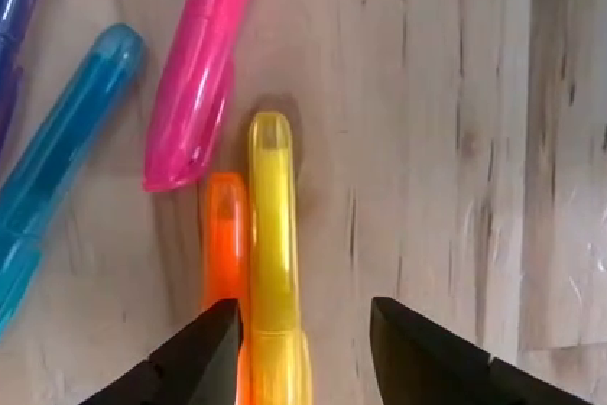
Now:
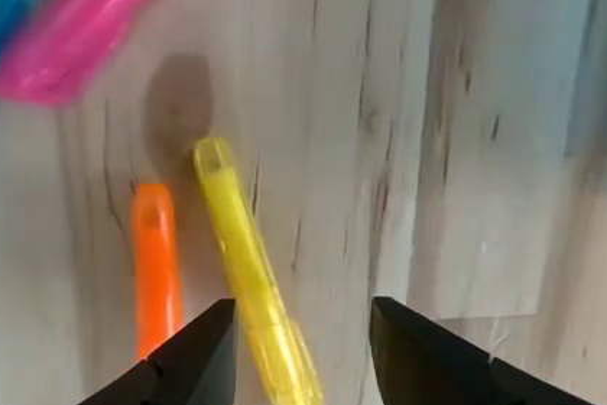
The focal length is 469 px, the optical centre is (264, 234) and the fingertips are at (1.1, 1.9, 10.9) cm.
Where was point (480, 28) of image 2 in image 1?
[584, 30]
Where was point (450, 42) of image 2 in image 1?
[550, 56]
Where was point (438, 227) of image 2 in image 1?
[549, 248]
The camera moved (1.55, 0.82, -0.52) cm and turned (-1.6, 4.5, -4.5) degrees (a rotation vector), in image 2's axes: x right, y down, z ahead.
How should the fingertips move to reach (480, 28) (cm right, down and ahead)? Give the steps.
In image 1: (584, 30)
Lens distortion: small
With the camera's turn undone = (584, 30) rotated by (1.6, -4.5, 4.5) degrees = (551, 48)
Shift in x = 551 - 480 = 71 px
Pixels from centre = 551 - 264 = 287 px
Depth = (focal length * move right - pixels from centre * move ahead) / shift = (469 * 1.55 - 287 * (-0.52)) / 71 = (726.95 - (-149.24)) / 71 = 876.19 / 71 = 12.3 cm
Right of the camera = (x - centre x) * depth / focal length = (480 - 264) * 12.3 / 469 = 5.7 cm
Down from the camera = (y - centre y) * depth / focal length = (28 - 234) * 12.3 / 469 = -5.4 cm
Offset = (right, down, depth) - fingertips = (5.7, -5.4, 12.3) - (1.1, 1.9, 10.9) = (4.6, -7.3, 1.4) cm
Would the fingertips close on that exact spot? no
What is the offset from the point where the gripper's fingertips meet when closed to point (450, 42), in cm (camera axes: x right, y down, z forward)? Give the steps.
In image 1: (550, 56)
Lens distortion: small
With the camera's turn undone = (550, 56) rotated by (1.6, -4.5, 4.5) degrees = (517, 70)
Shift in x = 517 - 450 = 67 px
Pixels from centre = 517 - 264 = 253 px
Depth = (focal length * move right - pixels from centre * move ahead) / shift = (469 * 1.55 - 253 * (-0.52)) / 67 = (726.95 - (-131.56)) / 67 = 858.51 / 67 = 12.8 cm
Right of the camera = (x - centre x) * depth / focal length = (450 - 264) * 12.8 / 469 = 5.1 cm
Down from the camera = (y - centre y) * depth / focal length = (42 - 234) * 12.8 / 469 = -5.2 cm
Offset = (right, down, depth) - fingertips = (5.1, -5.2, 12.8) - (1.1, 1.9, 10.9) = (4.0, -7.1, 1.9) cm
Would the fingertips close on that exact spot? no
